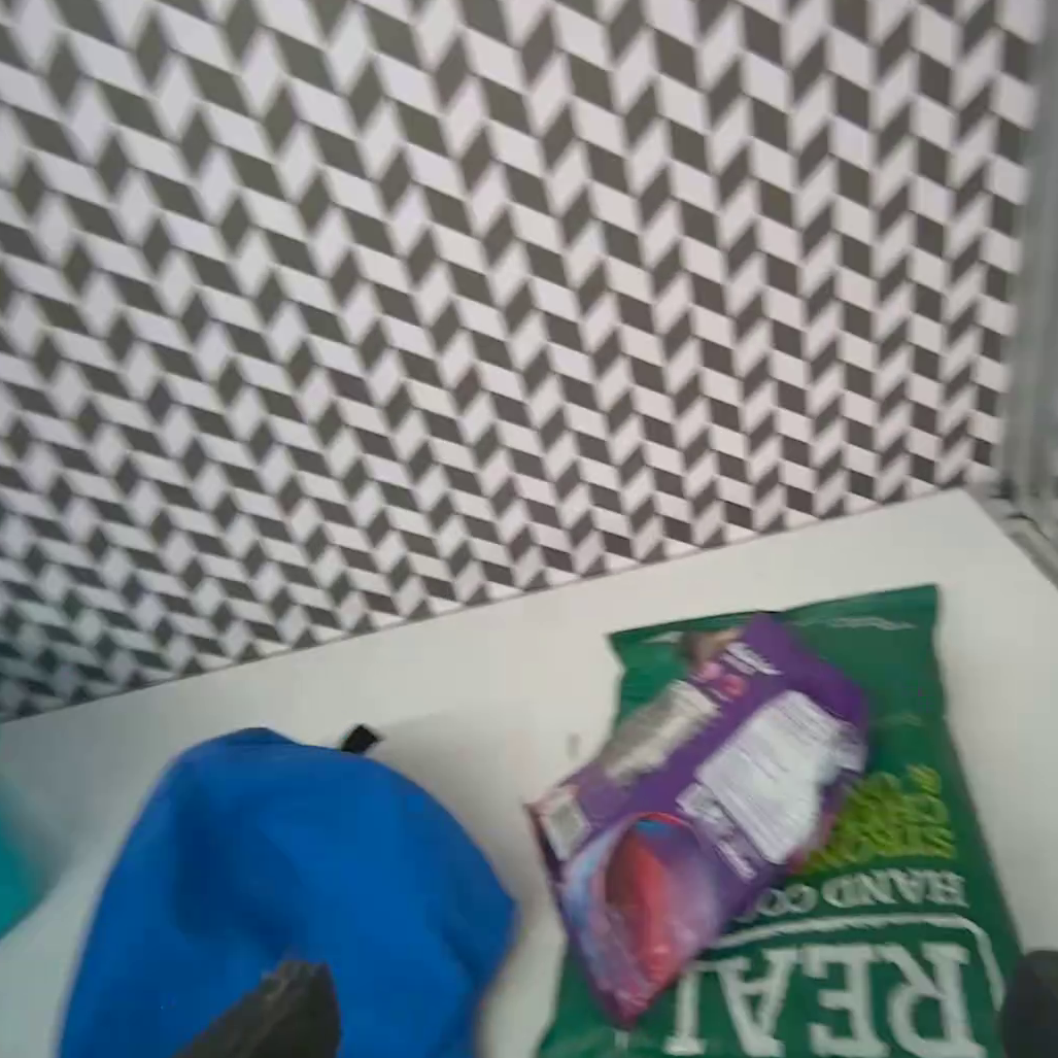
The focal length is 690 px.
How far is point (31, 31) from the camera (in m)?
0.362
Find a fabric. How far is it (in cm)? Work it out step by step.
Location: (286, 854)
Endpoints: (92, 927), (485, 988)
Apparent span = √((485 − 92)² + (988 − 927)²) = 398 px
Actual span ≈ 17.4 cm
Distance from the camera = focal length × actual span / apparent span = 690 × 17.4 / 398 = 30.2 cm
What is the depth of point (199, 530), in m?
0.530
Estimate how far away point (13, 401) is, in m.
0.471
